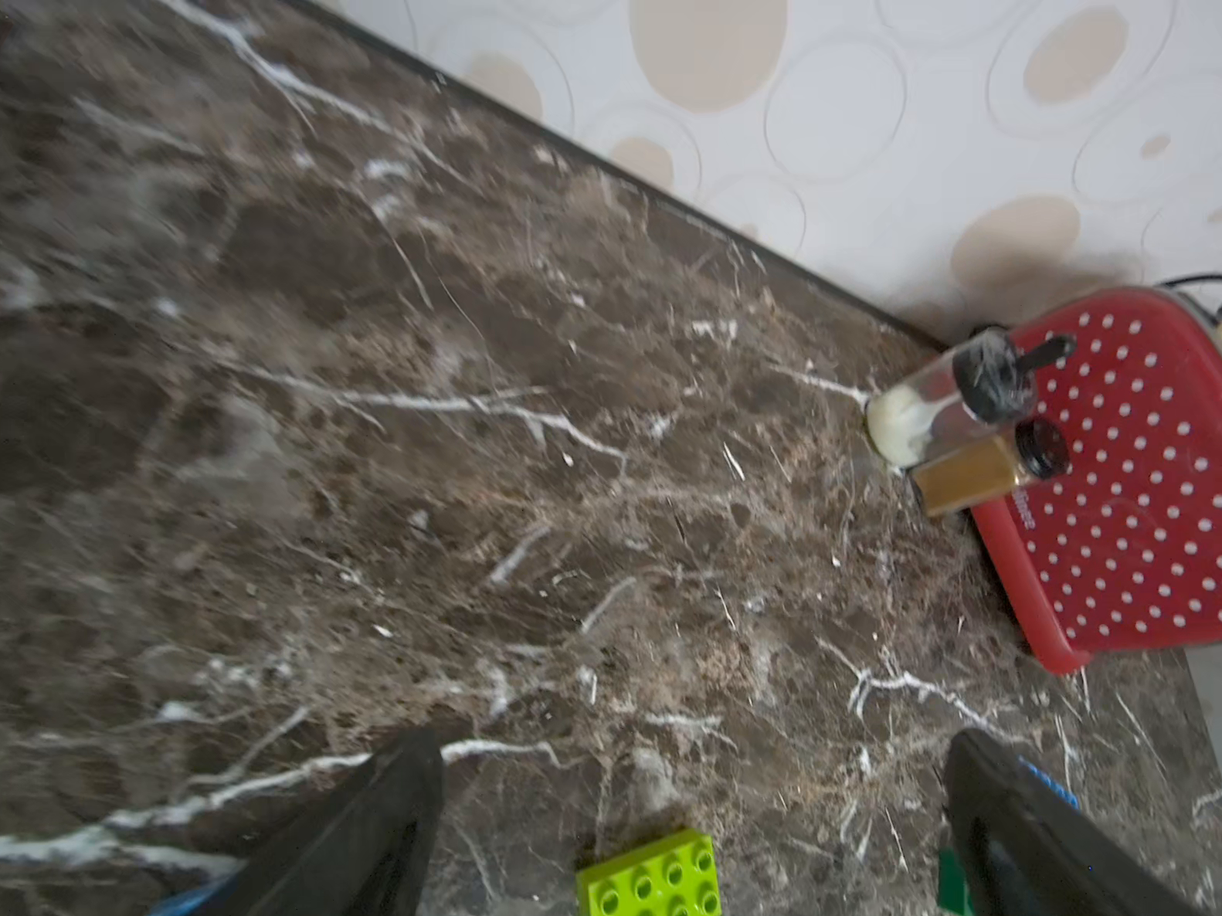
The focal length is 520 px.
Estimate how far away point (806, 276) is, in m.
0.502
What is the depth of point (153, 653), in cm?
19.7
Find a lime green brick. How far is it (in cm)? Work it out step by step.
Pixel: (656, 886)
Edge pixels: (577, 892), (716, 875)
Size in the image = √((716 - 577)² + (892 - 875)²) = 140 px
Actual size ≈ 6.7 cm
Depth = focal length · actual size / size in the image = 520 · 6.7 / 140 = 24.9 cm
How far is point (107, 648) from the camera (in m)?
0.192
